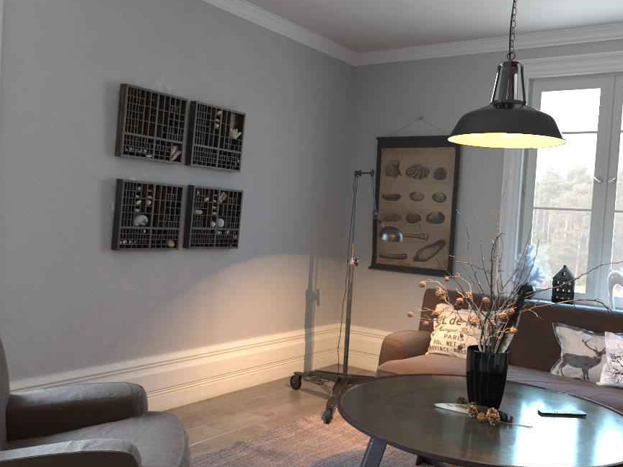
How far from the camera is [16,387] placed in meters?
3.31

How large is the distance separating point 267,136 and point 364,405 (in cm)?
257

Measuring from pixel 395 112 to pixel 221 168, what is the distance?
1.81 metres

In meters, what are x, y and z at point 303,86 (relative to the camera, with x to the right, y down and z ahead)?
(-0.06, -1.18, 5.12)

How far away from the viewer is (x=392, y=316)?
5414 millimetres

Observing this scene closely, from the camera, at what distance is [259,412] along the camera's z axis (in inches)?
164

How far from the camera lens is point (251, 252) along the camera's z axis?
4.74 meters

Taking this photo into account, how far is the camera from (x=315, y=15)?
182 inches

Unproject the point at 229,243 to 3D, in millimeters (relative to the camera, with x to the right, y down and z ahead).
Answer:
(-567, 68, 4456)

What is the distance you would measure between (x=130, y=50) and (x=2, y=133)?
36.9 inches

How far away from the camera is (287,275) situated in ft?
16.7

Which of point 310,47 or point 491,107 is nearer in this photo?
point 491,107

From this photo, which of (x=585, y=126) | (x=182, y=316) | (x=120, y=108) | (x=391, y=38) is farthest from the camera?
(x=391, y=38)

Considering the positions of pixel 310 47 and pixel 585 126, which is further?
pixel 310 47

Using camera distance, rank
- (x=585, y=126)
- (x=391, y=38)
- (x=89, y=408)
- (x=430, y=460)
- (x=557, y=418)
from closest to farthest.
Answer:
(x=89, y=408)
(x=557, y=418)
(x=430, y=460)
(x=585, y=126)
(x=391, y=38)

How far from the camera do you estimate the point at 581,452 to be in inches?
91.1

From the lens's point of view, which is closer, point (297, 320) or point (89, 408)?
point (89, 408)

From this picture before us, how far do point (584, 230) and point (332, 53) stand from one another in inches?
97.0

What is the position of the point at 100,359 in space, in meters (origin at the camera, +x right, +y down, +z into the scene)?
(-1.22, 0.73, 3.74)

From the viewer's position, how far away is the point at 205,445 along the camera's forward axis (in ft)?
11.5

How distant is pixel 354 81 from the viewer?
224 inches

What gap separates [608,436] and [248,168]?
2.99m

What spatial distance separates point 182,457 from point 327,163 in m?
3.57
